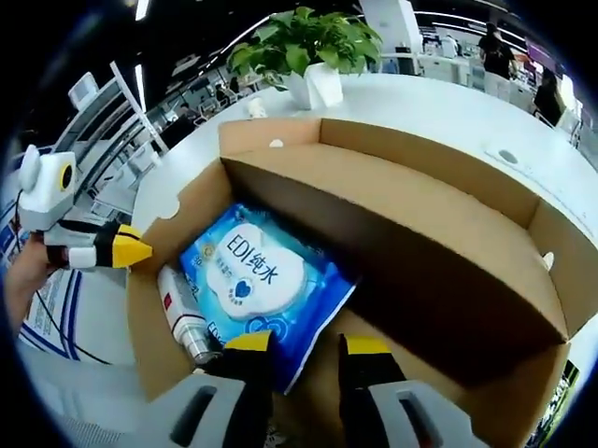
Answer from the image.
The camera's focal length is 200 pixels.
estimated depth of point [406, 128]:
27.2 cm
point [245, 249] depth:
16.9 cm
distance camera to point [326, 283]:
12.6 cm
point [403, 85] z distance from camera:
45.8 cm
